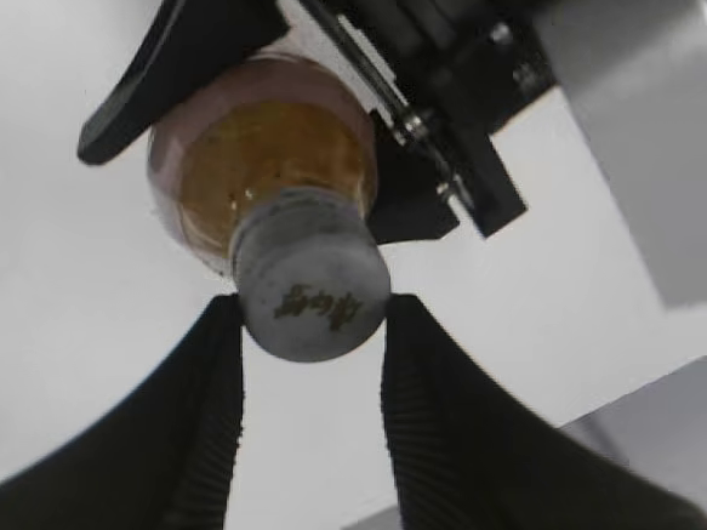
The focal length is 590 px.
[INFO] fingertip distance (the cap at x=313, y=291) (cm): 1.9
